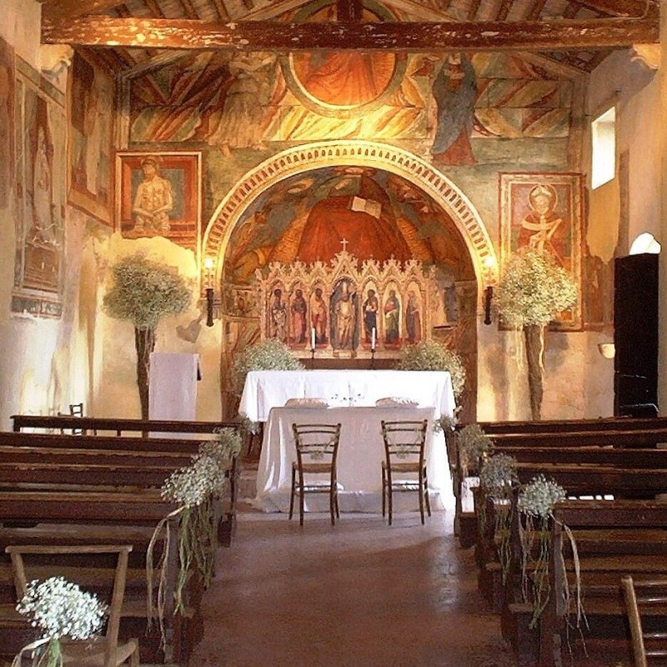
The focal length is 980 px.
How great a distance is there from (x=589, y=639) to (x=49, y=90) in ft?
29.2

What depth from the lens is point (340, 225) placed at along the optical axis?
1680 cm

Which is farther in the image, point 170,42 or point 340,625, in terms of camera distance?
point 170,42

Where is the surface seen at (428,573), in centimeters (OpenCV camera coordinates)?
(71, 181, 741)

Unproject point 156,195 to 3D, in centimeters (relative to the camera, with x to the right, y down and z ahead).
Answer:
(-264, -206, 1462)

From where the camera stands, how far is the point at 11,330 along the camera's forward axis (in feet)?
33.5

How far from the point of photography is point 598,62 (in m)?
13.9

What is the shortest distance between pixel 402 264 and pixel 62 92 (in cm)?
656

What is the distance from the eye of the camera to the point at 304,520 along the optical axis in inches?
377

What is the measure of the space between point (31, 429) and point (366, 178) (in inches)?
279

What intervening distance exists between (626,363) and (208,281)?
245 inches

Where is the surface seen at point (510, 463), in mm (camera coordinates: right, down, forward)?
(1060, 776, 5871)

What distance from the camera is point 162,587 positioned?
16.1 feet

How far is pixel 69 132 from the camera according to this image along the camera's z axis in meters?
12.6

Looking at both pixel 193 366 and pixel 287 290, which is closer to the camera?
pixel 193 366

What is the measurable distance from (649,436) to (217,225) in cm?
840

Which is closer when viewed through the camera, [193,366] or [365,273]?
[193,366]

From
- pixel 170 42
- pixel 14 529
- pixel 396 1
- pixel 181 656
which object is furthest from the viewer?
pixel 396 1

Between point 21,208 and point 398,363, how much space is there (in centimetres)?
636

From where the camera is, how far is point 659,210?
37.7ft

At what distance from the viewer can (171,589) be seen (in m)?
4.90

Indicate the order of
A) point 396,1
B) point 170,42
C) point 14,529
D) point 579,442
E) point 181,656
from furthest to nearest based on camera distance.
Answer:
point 396,1
point 170,42
point 579,442
point 14,529
point 181,656

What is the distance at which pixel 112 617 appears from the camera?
3.77 meters
